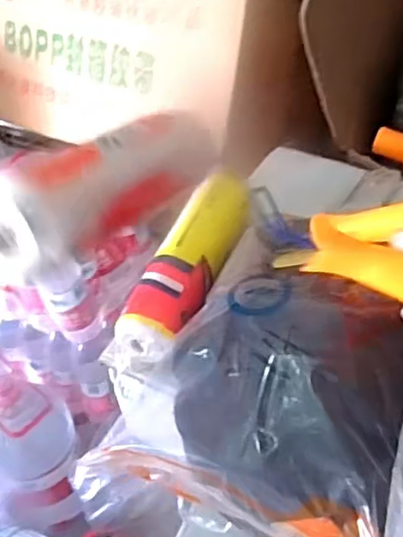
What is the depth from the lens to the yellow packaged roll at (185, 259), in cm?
65.2
